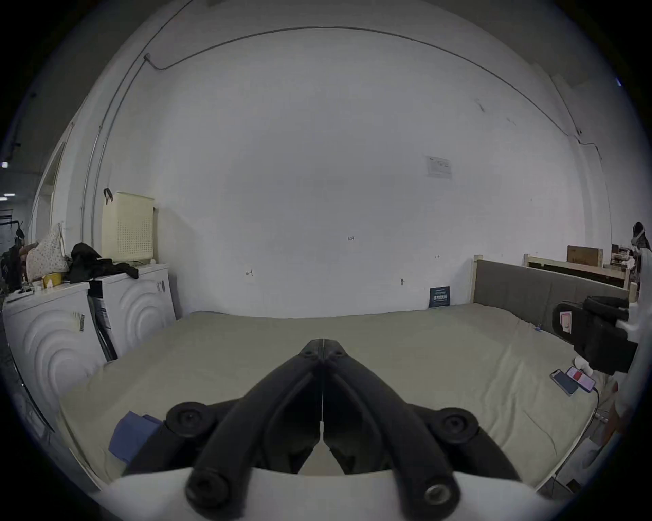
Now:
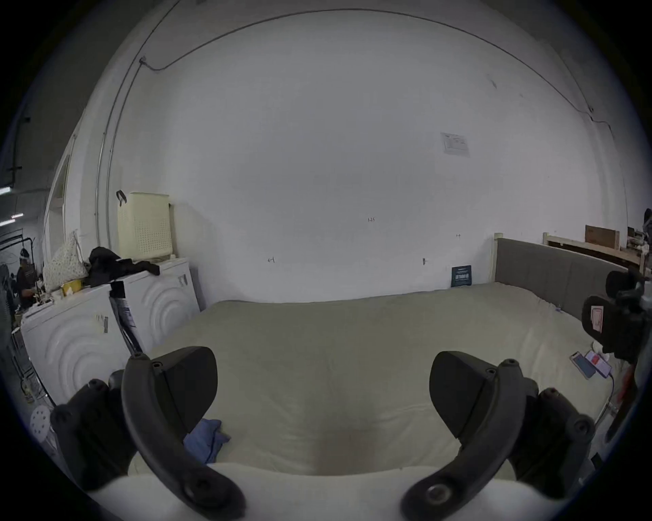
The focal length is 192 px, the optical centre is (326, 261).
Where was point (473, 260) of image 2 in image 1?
[451, 281]
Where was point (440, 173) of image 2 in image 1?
[422, 195]
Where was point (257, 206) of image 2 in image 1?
[240, 218]
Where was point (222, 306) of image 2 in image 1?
[198, 316]
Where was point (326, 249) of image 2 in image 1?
[305, 266]
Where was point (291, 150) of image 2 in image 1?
[277, 164]
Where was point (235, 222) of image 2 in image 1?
[217, 232]
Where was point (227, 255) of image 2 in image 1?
[206, 265]
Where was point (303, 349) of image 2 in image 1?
[275, 365]
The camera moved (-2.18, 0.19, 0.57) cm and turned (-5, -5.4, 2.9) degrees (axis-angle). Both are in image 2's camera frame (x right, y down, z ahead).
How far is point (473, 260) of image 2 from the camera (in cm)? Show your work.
Match in image 1: (451, 281)
Lens distortion: too large to triangulate
Estimated depth ≈ 109.8 cm
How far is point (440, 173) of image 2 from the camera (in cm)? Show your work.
Match in image 1: (422, 195)
Lens distortion: too large to triangulate
Estimated depth ≈ 101.5 cm
